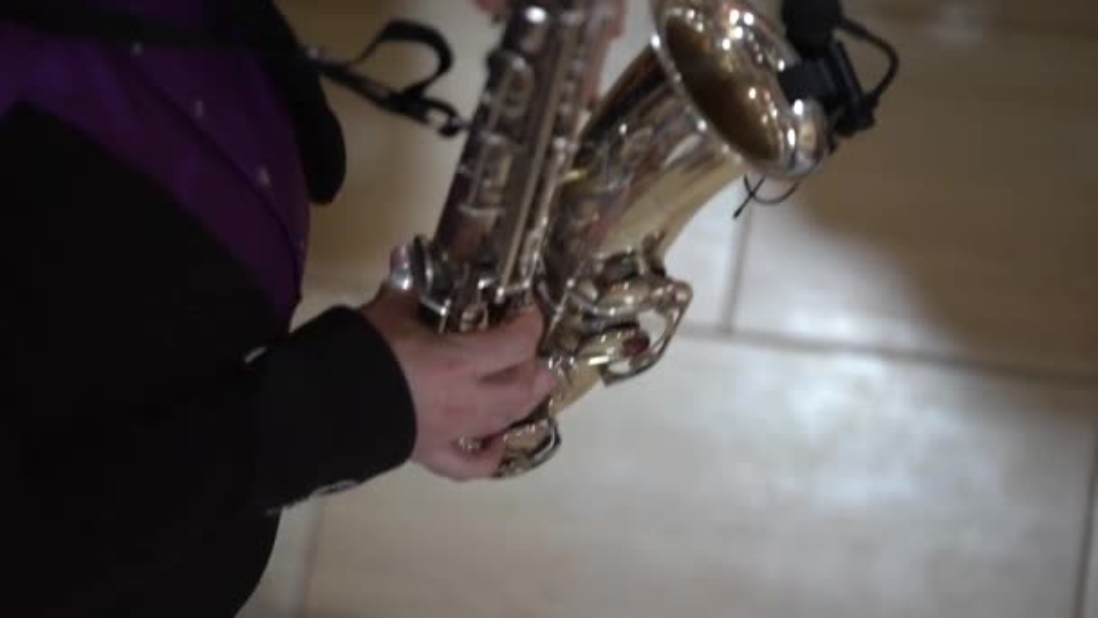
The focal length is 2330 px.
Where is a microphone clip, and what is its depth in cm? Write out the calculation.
Pixel: (837, 74)
Edge pixels: (802, 22), (869, 129)
Size in pixels = sqrt((869 - 802)**2 + (129 - 22)**2) = 126 px
True size ~ 7.0 cm
Distance from the camera = focal length * true size / size in pixels = 2330 * 7.0 / 126 = 129.4 cm
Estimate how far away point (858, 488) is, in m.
1.729
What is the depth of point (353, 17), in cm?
189.4
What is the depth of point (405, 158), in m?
1.849
